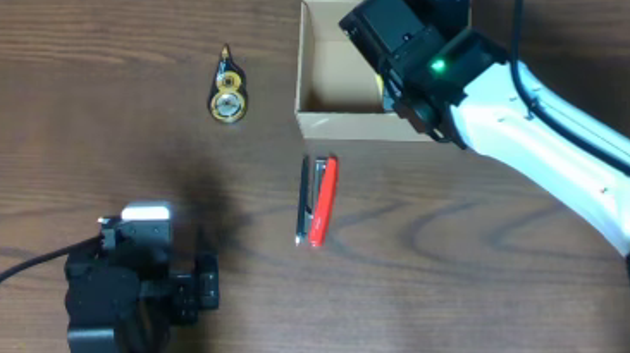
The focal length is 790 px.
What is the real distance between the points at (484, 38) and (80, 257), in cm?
42.6
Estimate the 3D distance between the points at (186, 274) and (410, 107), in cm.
28.8
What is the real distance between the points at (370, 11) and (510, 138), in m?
0.173
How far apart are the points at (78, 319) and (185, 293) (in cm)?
15.3
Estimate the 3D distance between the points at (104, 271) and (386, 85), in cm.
30.9
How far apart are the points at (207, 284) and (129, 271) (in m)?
0.140
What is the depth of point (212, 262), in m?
0.756
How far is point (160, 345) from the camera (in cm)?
68.3
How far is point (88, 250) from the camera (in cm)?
74.0
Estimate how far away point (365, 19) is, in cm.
64.5
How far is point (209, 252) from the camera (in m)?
0.756
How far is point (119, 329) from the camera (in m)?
0.599
